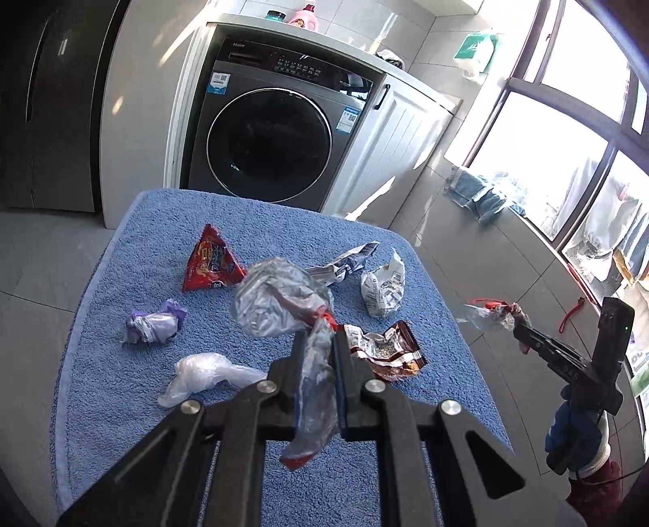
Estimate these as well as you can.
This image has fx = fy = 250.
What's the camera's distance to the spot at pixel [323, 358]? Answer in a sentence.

The distance from the camera to the spot at pixel [323, 358] is 4.2 inches.

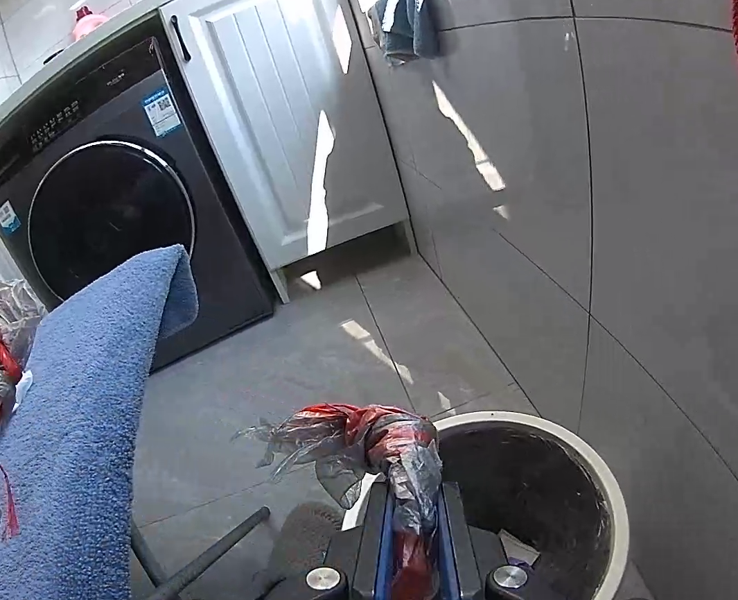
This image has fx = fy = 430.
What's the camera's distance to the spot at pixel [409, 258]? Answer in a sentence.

The distance from the camera to the spot at pixel [409, 258] is 48.3 inches.

